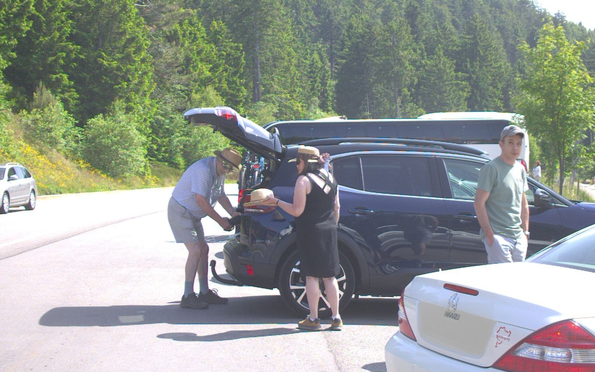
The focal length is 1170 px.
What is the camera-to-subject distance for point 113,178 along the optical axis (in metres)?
69.0

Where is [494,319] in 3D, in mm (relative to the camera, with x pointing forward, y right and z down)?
(5112, 857, 575)

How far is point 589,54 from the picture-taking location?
85.4 ft

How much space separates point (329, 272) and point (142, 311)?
227 centimetres

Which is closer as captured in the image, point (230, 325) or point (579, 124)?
point (230, 325)

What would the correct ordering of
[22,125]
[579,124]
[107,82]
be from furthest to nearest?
1. [107,82]
2. [22,125]
3. [579,124]

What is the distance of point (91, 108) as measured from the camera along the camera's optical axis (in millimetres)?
78725

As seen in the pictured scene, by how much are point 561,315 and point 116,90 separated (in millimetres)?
76252

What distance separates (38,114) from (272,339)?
5807 centimetres

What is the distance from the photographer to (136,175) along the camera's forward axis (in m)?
74.2

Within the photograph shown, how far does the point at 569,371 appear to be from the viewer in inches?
190

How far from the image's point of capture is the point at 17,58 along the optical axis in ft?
243

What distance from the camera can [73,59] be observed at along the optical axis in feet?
252

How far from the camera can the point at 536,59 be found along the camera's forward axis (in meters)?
26.1

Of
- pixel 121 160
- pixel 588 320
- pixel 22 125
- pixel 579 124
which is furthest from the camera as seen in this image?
pixel 121 160

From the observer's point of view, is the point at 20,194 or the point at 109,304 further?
the point at 20,194

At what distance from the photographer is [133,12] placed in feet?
261

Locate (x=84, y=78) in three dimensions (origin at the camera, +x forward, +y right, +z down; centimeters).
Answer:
(7898, -1437, -718)

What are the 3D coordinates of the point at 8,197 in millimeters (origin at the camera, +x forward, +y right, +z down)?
(33545, -8292, 324)

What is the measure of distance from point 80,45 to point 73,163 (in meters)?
15.1

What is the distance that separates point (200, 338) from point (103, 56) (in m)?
71.8

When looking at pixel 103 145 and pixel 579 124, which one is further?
pixel 103 145

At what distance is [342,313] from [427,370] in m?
4.64
